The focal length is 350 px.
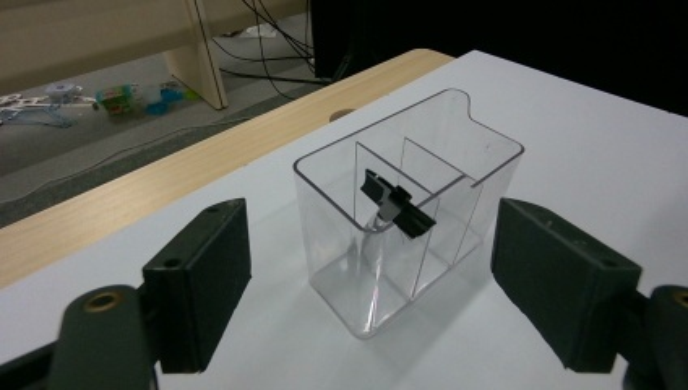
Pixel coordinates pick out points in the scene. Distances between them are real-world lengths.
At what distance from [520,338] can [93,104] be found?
2.059 meters

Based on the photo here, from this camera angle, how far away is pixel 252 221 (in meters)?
0.282

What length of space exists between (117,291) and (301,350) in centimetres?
16.3

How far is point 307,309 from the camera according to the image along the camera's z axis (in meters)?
0.227

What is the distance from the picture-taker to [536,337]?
0.214m

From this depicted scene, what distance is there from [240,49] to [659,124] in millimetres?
2164

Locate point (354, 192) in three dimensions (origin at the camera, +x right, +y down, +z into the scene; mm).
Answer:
(8, -1, 215)

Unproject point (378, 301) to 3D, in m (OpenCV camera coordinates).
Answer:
(0.020, 0.057, 0.187)

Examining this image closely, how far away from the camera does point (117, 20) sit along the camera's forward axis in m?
1.192

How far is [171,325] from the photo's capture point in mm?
67

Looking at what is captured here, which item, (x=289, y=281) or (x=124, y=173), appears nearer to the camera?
(x=289, y=281)

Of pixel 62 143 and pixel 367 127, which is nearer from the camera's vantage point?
pixel 367 127

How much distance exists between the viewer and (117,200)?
12.95 inches

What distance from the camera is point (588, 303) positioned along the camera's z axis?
2.64 inches

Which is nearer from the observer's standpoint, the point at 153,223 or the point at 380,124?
the point at 380,124

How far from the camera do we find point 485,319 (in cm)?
22.2

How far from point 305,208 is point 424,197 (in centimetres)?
6.0

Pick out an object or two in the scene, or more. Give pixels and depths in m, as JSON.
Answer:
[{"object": "clip", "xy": [395, 203], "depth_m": 0.104}]
